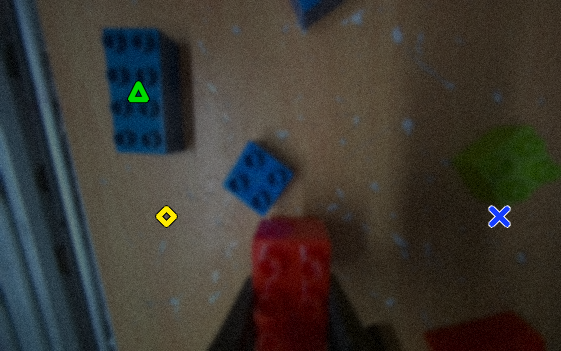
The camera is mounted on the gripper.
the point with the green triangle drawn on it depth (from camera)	11.0 cm
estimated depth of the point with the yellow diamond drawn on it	14.4 cm
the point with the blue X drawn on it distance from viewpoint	12.8 cm
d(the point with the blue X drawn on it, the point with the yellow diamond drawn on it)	22.7 cm
